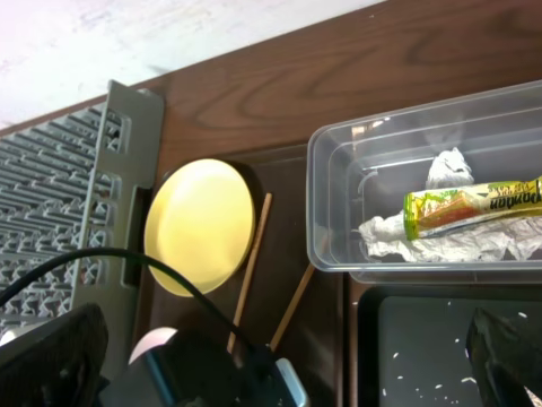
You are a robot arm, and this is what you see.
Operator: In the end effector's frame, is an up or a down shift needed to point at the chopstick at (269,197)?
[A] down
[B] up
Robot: [A] down
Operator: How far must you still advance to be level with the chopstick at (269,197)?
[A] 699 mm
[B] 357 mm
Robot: [B] 357 mm
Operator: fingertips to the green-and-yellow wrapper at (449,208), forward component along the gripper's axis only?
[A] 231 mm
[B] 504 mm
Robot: [A] 231 mm
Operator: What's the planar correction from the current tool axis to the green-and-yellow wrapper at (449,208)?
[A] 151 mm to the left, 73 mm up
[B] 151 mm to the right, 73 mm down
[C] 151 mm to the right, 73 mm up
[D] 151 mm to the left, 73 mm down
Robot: [B] 151 mm to the right, 73 mm down
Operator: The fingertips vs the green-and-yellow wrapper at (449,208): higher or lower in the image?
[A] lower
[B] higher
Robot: [A] lower
